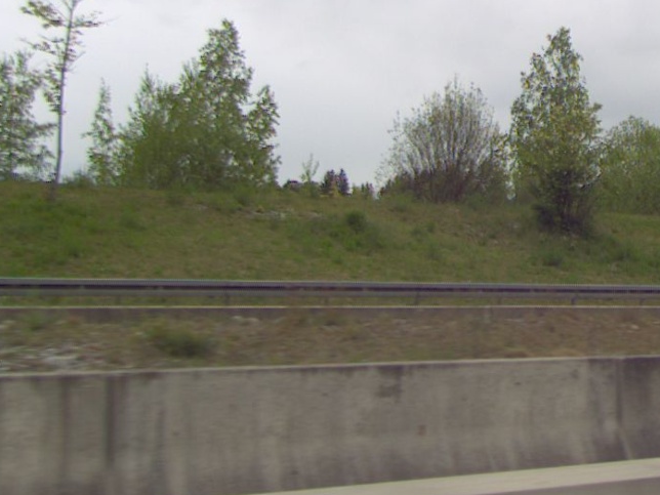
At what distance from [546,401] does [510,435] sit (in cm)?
37

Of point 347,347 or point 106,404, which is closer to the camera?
point 106,404

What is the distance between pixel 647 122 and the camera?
167 feet

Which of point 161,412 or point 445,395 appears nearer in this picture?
point 161,412

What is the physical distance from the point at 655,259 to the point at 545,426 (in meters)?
26.1

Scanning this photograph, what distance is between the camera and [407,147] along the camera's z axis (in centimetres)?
3741

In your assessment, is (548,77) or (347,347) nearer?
(347,347)

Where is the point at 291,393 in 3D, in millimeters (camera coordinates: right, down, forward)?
(-212, 854, 6282)

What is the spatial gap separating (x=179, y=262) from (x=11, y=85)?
12.5 m

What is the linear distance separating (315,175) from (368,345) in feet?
100

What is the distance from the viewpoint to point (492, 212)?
34.0m

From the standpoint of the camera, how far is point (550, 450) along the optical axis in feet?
22.3

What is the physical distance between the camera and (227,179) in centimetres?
3489

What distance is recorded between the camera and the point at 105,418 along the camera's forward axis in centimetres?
586

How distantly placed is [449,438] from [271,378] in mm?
1251

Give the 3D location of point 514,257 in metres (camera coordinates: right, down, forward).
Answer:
(5.55, 0.27, 29.92)

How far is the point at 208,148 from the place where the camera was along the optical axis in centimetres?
3406

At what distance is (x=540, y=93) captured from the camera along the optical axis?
44.0m

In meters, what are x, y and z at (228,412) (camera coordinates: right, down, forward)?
(-0.57, 0.93, 6.13)

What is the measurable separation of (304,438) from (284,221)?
76.5ft

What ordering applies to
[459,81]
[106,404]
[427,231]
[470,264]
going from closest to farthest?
[106,404] → [470,264] → [427,231] → [459,81]

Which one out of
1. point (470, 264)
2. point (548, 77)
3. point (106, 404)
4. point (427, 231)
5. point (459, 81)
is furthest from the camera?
point (548, 77)

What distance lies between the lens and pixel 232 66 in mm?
37047
